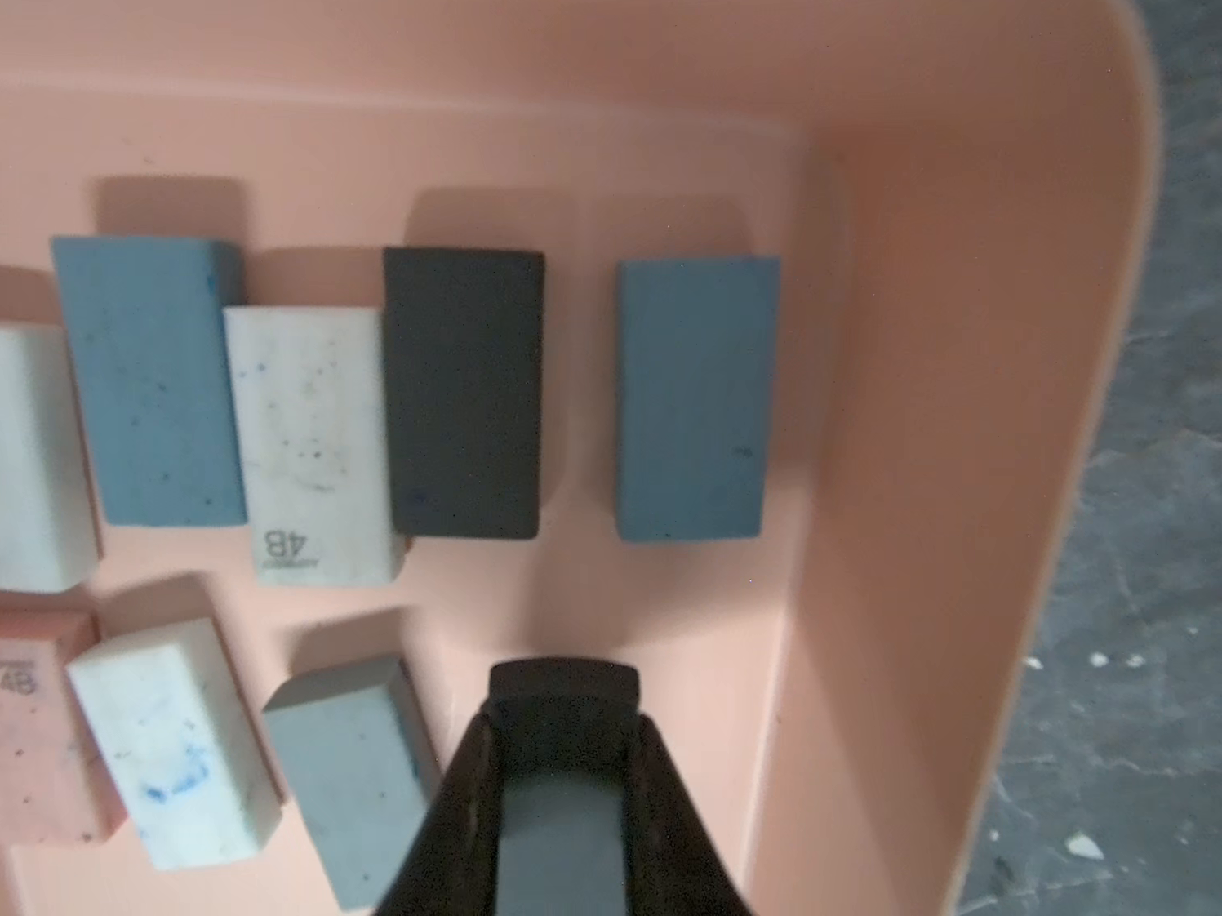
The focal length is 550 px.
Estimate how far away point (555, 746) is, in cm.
8.1
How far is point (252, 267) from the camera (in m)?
0.09
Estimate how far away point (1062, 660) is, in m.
0.12
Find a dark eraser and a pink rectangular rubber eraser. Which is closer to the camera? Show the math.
Dark eraser: pixel (463, 298), depth: about 8.5 cm
Pink rectangular rubber eraser: pixel (38, 775), depth: about 10.8 cm
Depths: 8.5 < 10.8
Closer to the camera: dark eraser
